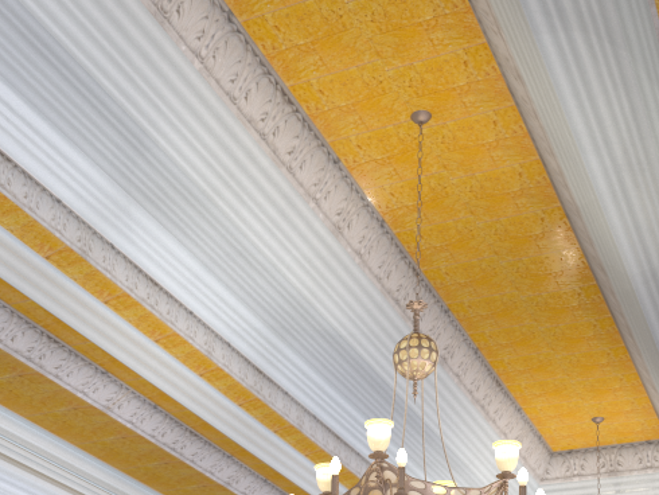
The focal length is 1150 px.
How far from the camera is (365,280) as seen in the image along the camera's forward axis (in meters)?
6.56

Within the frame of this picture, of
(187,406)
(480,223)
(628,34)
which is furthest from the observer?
(480,223)

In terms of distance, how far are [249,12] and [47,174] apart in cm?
104

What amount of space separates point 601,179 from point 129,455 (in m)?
2.90

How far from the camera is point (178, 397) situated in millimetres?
5999

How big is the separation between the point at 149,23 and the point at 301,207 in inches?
54.0

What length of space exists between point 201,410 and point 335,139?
152cm

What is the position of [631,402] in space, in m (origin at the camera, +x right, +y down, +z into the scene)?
(2.19, 1.10, 8.55)

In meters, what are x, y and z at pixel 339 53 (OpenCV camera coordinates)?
(0.03, -0.77, 5.37)

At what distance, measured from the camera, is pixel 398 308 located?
6918mm

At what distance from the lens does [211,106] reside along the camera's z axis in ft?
17.2

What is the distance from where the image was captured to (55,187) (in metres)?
5.06

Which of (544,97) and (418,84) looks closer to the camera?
(544,97)

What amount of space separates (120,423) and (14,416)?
1.82ft

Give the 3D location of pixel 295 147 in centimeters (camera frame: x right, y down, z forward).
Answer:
(-16, -44, 574)

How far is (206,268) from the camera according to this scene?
19.3 ft

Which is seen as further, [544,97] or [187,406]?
[187,406]

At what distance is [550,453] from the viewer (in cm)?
944

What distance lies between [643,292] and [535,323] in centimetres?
146

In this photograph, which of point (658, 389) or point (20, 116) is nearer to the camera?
point (20, 116)

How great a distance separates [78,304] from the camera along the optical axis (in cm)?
534

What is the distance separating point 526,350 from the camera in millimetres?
7827

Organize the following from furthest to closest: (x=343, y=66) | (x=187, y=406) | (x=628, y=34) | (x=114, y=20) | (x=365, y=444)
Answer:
(x=365, y=444), (x=187, y=406), (x=343, y=66), (x=114, y=20), (x=628, y=34)
